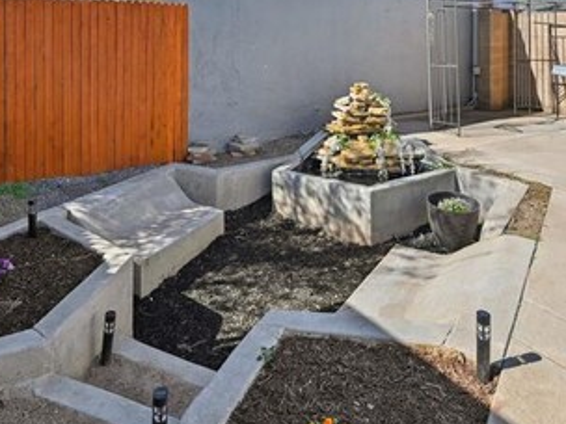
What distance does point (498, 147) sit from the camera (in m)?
8.79

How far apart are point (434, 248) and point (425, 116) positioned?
22.2ft

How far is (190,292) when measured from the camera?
5395 mm

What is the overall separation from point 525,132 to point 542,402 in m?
7.86

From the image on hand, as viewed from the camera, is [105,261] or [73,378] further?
[105,261]

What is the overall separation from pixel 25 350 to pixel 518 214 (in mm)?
4345

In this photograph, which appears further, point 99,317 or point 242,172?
point 242,172

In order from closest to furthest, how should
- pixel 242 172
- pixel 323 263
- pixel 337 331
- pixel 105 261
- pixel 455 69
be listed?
1. pixel 337 331
2. pixel 105 261
3. pixel 323 263
4. pixel 242 172
5. pixel 455 69

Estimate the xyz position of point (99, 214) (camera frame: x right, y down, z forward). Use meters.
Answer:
(-1.65, 0.03, 5.68)

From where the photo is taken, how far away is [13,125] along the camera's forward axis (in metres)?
6.47

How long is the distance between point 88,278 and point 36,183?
2807mm

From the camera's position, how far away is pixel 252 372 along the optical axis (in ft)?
10.3

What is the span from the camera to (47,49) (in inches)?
262

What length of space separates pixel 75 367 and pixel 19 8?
427 centimetres

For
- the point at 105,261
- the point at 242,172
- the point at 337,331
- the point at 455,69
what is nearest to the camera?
the point at 337,331

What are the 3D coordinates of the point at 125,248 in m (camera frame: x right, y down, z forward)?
(-1.27, 0.29, 5.11)

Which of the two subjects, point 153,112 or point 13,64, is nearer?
point 13,64

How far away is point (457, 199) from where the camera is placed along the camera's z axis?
593cm

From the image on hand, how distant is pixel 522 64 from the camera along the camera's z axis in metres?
12.8

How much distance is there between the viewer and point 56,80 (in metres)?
6.77

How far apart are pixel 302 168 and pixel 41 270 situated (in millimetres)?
4074

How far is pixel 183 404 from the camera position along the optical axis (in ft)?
11.7

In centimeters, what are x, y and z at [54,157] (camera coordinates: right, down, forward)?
(-247, -59, 684)
